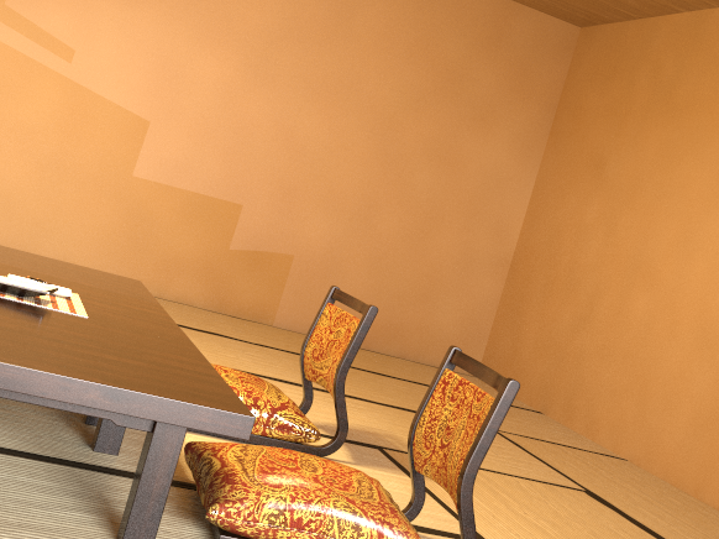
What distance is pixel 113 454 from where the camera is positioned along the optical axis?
3.03 meters

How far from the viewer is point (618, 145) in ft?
21.6

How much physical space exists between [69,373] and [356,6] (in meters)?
5.13

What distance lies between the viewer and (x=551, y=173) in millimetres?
7290

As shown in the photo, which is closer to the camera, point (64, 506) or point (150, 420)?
point (150, 420)

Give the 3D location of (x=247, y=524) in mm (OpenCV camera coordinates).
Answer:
(-251, 575, 2486)

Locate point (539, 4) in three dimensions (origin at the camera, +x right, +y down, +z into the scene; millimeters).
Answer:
(1180, -1739, 7135)

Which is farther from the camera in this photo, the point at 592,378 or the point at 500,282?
the point at 500,282

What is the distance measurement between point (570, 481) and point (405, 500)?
1.38 meters

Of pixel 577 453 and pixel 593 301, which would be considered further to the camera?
pixel 593 301

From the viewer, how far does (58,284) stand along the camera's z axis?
3.40m

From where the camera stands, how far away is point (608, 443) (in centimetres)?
590

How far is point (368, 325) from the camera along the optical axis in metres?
3.71

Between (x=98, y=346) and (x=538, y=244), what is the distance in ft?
16.4

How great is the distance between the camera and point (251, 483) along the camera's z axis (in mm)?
2575

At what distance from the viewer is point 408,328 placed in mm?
7334

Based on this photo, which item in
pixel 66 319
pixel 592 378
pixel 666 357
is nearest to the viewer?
pixel 66 319

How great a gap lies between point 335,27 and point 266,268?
1.58 m

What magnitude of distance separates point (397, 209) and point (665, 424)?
2.45m

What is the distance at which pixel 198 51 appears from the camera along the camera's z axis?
21.9 feet

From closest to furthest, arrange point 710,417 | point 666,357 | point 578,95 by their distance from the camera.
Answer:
point 710,417 < point 666,357 < point 578,95

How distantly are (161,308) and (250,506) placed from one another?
1.20 meters

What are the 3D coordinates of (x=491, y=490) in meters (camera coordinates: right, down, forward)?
(0.48, 0.81, 4.00)
